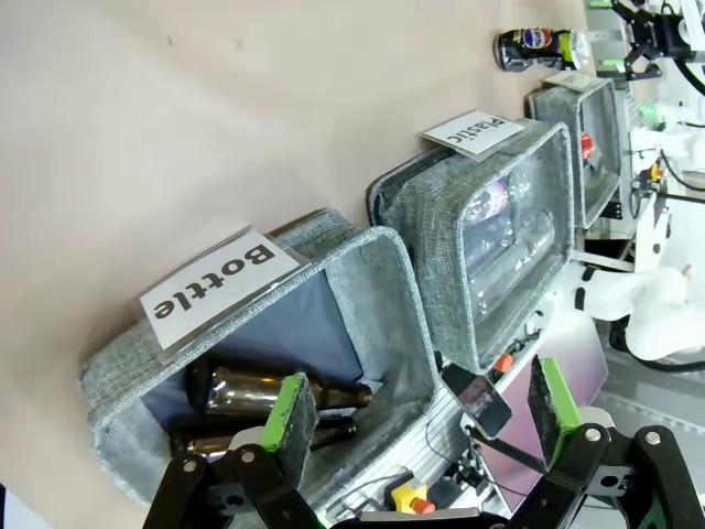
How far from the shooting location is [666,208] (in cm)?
188.2

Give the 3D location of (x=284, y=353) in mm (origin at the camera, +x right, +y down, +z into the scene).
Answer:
(-65, 79, 372)

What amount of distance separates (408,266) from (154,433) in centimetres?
26.4

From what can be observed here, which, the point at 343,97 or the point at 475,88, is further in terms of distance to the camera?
the point at 475,88

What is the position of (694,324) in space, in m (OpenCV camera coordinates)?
(0.663, 0.105, 0.566)

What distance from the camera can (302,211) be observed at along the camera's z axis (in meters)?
0.36

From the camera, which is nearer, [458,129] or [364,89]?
[364,89]

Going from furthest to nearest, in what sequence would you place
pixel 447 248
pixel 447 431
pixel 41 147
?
pixel 447 431 > pixel 447 248 > pixel 41 147

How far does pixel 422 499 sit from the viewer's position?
736 mm

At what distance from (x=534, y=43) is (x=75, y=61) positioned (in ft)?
1.72

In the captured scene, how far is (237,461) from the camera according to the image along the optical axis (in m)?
0.10

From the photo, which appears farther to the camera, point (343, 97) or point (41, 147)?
point (343, 97)

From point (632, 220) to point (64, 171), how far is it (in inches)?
81.49

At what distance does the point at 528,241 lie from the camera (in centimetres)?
51.2

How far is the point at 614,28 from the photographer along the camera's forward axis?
3.990 ft

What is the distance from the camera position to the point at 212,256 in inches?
11.87

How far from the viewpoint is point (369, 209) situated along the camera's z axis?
0.40 meters

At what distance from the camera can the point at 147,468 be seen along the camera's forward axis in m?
0.28

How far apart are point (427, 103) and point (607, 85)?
500 millimetres

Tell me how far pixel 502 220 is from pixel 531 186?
77 millimetres

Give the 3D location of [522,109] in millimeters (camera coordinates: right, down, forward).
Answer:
(264, -249, 549)

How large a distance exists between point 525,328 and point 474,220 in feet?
1.95

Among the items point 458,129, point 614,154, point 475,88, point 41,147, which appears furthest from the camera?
point 614,154
